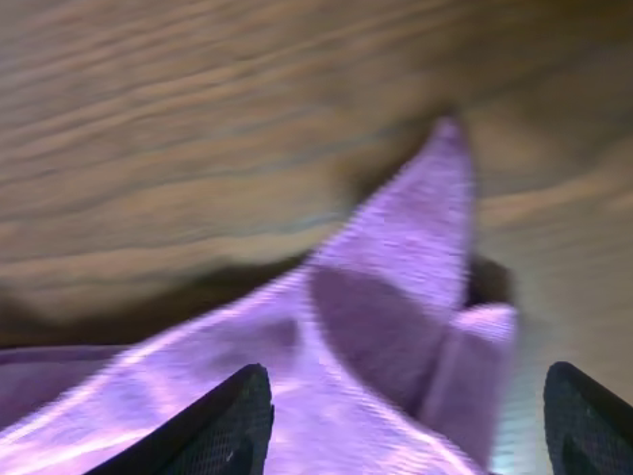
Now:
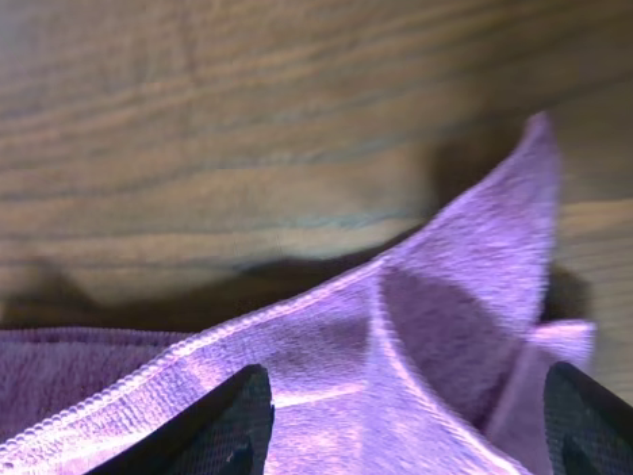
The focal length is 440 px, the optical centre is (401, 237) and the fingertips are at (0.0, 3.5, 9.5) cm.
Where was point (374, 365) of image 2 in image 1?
[309, 359]
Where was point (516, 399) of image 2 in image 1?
[447, 383]
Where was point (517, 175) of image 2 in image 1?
[429, 175]
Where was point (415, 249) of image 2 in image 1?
[340, 248]
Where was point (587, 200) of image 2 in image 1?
[499, 194]
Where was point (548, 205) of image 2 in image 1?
[460, 200]
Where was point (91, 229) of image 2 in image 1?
[41, 249]
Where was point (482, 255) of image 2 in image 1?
[402, 249]
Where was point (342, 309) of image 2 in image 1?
[277, 309]
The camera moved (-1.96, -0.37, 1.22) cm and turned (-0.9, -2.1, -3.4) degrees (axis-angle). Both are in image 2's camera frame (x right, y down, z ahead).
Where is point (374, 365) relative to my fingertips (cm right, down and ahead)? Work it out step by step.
Same point in image 1: (309, 359)
Lens distortion: small
Without the rotation = (309, 359) rotated by (0.9, 2.1, 3.4) degrees = (319, 346)
Disparity in x = 319 - 374 = -55 px
Pixels from centre = 319 - 401 = -82 px
Depth = (focal length * move right - pixels from centre * move ahead) / disparity = (440 * (-1.96) - (-82) * 1.22) / (-55) = (-862.4 - (-100.04)) / (-55) = -762.36 / (-55) = 13.9 cm
Right of the camera = (x - centre x) * depth / focal length = (374 - 401) * 13.9 / 440 = -0.9 cm
Down from the camera = (y - centre y) * depth / focal length = (365 - 237) * 13.9 / 440 = 4.0 cm
From the fingertips = (right, down, depth) - fingertips = (-0.9, 4.0, 13.9) - (0.0, 3.5, 9.5) = (-0.9, 0.5, 4.4) cm
Between the fingers? no
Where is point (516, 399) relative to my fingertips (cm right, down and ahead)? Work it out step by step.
Same point in image 1: (447, 383)
Lens distortion: small
Without the rotation = (447, 383) rotated by (0.9, 2.1, 3.4) degrees = (455, 379)
Disparity in x = 455 - 516 = -61 px
Pixels from centre = 455 - 401 = 54 px
Depth = (focal length * move right - pixels from centre * move ahead) / disparity = (440 * (-1.96) - 54 * 1.22) / (-61) = (-862.4 - 65.88) / (-61) = -928.28 / (-61) = 15.2 cm
Right of the camera = (x - centre x) * depth / focal length = (516 - 401) * 15.2 / 440 = 4.0 cm
Down from the camera = (y - centre y) * depth / focal length = (399 - 237) * 15.2 / 440 = 5.6 cm
From the fingertips = (right, down, depth) - fingertips = (4.0, 5.6, 15.2) - (0.0, 3.5, 9.5) = (4.0, 2.1, 5.7) cm
Between the fingers? no
